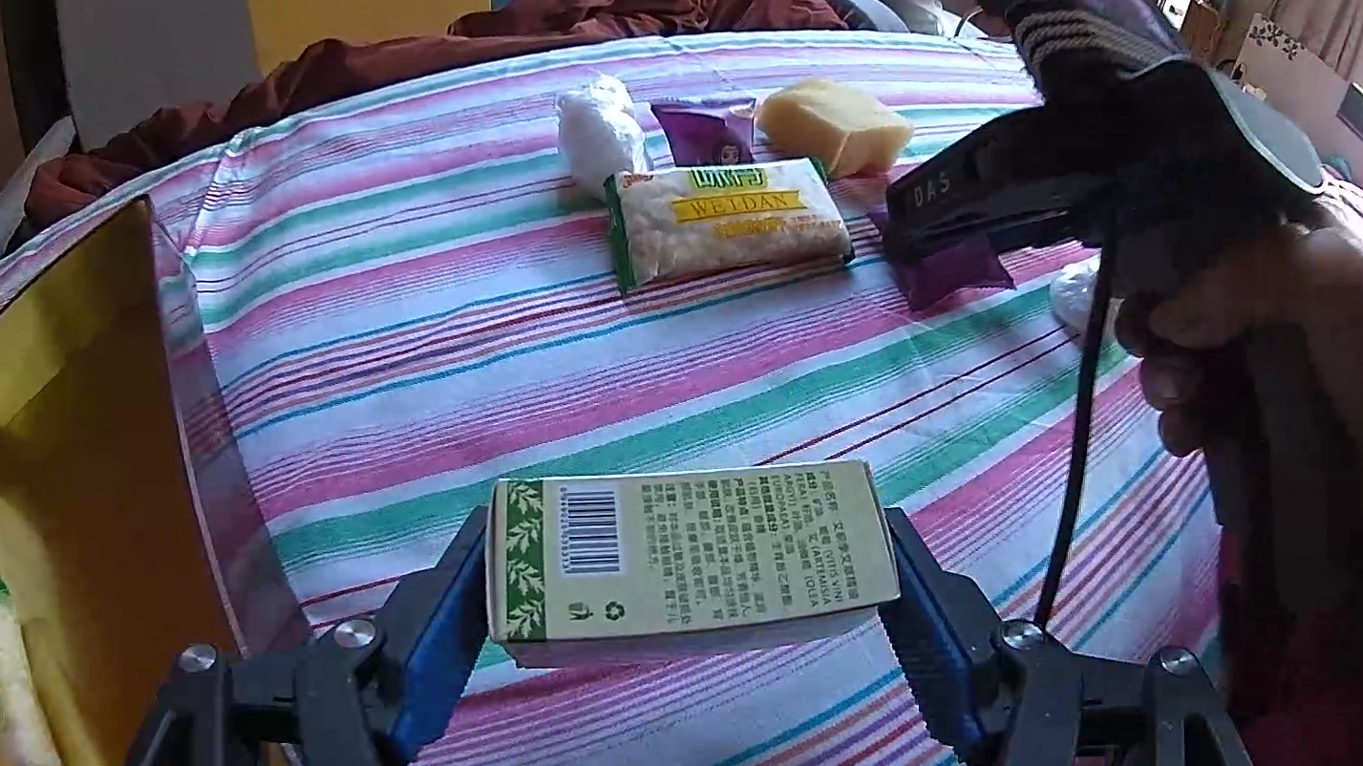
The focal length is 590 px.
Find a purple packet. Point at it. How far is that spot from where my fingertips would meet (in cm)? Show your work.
Where the fingertips would meet: pixel (683, 510), depth ~ 13.1 cm
Purple packet: pixel (708, 135), depth ~ 26.1 cm
Forward = object depth - fingertip depth = 26.1 - 13.1 = 13.0 cm
Right of the fingertips ~ 1.1 cm
Down from the fingertips ~ -13.8 cm
Straight-line distance = sqrt(forward**2 + right**2 + down**2) = sqrt(13.0**2 + 1.1**2 + (-13.8)**2) = 19.0 cm
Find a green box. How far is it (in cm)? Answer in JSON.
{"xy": [639, 565], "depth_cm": 8.6}
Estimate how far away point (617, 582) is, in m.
0.084
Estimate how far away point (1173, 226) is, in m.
0.096
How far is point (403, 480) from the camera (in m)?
0.167
